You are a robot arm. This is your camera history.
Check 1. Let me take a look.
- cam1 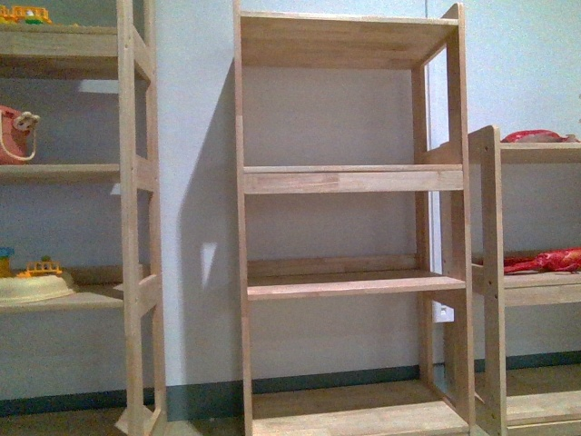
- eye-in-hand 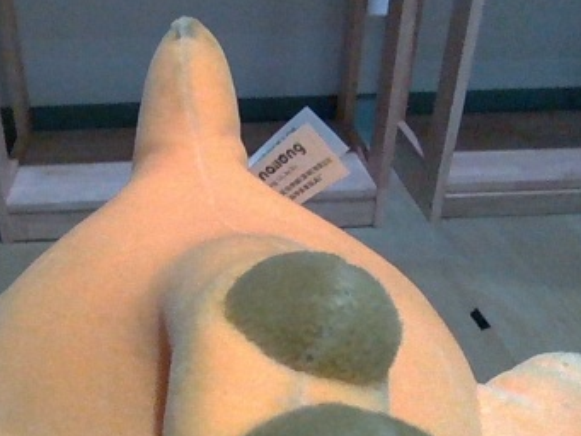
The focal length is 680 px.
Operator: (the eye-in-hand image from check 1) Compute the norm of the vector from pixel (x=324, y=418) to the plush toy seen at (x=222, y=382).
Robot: 1.3 cm
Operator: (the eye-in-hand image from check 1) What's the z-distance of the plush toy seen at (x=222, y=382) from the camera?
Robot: 7.4 cm
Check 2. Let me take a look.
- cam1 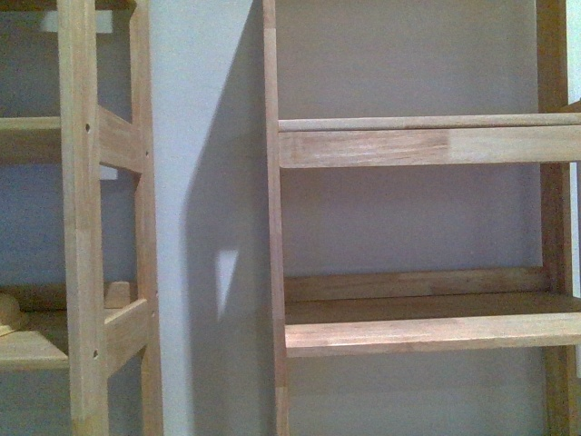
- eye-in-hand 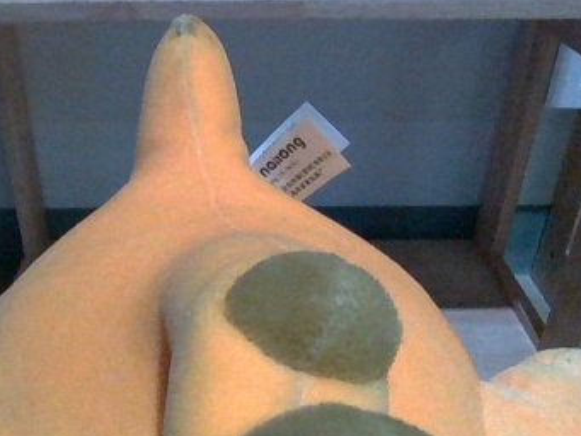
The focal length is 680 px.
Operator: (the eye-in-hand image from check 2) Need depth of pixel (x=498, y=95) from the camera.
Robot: 92.5 cm
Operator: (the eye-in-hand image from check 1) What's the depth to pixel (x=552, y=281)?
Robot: 101.8 cm
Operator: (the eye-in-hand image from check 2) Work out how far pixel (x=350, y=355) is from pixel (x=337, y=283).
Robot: 0.8 cm
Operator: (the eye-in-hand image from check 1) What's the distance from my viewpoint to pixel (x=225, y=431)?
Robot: 7.0 cm
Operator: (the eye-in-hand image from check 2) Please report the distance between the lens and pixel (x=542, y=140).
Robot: 89.5 cm
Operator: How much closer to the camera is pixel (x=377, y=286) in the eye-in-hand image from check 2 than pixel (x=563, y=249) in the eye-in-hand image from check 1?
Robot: 101.0 cm
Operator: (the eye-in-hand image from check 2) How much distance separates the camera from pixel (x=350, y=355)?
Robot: 7.5 cm
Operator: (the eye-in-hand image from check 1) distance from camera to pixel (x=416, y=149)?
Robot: 117.2 cm
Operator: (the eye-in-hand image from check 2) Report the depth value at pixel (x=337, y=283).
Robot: 7.8 cm
